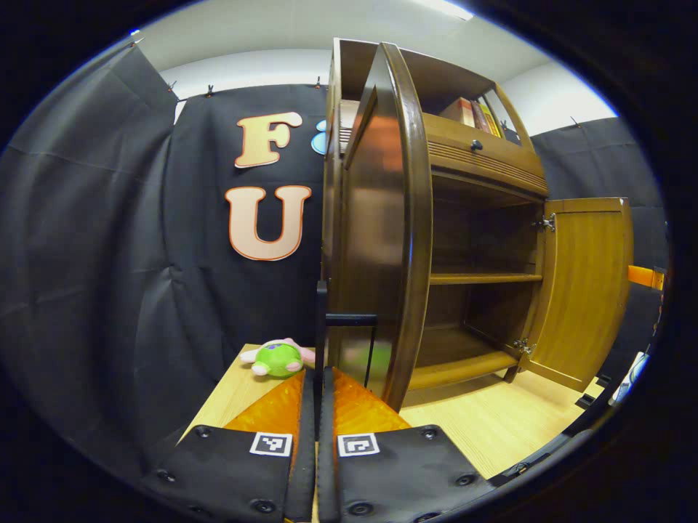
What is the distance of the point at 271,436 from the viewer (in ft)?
0.20

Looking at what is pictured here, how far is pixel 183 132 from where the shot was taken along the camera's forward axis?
25.77 inches

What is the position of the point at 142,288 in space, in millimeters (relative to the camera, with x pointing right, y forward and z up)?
(-661, 526, -98)

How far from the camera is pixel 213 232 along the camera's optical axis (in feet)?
2.53

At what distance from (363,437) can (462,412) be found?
1.815 ft

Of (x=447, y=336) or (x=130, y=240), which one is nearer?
(x=130, y=240)

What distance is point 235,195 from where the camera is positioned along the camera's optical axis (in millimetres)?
759

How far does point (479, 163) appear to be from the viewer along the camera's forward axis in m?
0.38

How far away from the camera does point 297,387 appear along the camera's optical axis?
0.362ft

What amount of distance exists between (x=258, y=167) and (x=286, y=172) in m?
0.11

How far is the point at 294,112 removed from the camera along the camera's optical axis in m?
0.80

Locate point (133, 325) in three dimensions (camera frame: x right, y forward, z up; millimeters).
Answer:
(-675, 473, -235)

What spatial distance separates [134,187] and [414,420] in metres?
1.11

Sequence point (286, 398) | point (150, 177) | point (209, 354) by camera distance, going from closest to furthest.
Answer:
point (286, 398), point (150, 177), point (209, 354)

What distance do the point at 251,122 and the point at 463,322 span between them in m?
1.26

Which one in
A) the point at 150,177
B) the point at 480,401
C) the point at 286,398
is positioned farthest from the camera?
the point at 150,177

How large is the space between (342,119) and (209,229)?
0.69 metres

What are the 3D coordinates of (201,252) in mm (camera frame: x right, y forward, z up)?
(-568, 767, 42)

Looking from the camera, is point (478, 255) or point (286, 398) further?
point (478, 255)

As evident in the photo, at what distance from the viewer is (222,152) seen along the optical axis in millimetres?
739

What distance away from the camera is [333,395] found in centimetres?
10.1

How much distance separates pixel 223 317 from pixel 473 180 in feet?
3.27

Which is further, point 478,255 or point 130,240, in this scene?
point 478,255
